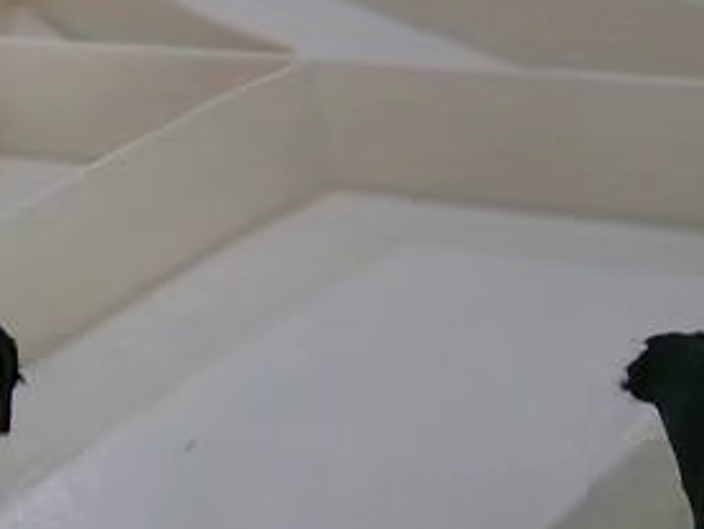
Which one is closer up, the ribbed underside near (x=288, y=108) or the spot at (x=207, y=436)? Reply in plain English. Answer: The spot at (x=207, y=436).
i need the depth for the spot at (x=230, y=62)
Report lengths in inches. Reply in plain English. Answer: Its depth is about 9.0 inches.
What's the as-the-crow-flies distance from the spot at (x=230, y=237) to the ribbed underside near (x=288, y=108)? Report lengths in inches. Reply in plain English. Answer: Just about 1.2 inches.
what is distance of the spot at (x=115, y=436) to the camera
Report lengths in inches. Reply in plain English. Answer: Somewhere near 7.2 inches.
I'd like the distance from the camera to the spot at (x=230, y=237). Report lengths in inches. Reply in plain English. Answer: I'd estimate 8.7 inches.
